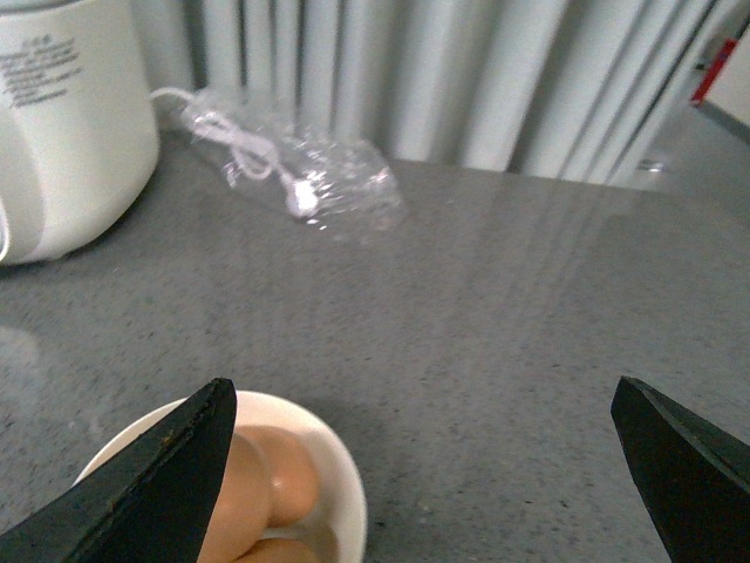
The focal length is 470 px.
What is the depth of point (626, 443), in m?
0.096
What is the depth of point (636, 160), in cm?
57.7
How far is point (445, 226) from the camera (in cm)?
46.2
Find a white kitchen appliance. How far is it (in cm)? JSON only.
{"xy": [79, 140], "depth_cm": 29.0}
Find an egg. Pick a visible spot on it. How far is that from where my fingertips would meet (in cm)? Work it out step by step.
Where the fingertips would meet: pixel (412, 392), depth ≈ 10.0 cm
Egg: pixel (295, 480), depth ≈ 20.9 cm
Ahead = object depth - fingertip depth = 20.9 - 10.0 = 10.9 cm
Right of the fingertips ≈ -4.4 cm
Down from the fingertips ≈ 6.4 cm
Straight-line distance = √(ahead² + right² + down²) = √(10.9² + (-4.4)² + 6.4²) = 13.4 cm
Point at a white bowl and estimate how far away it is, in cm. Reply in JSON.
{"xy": [334, 528], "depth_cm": 20.0}
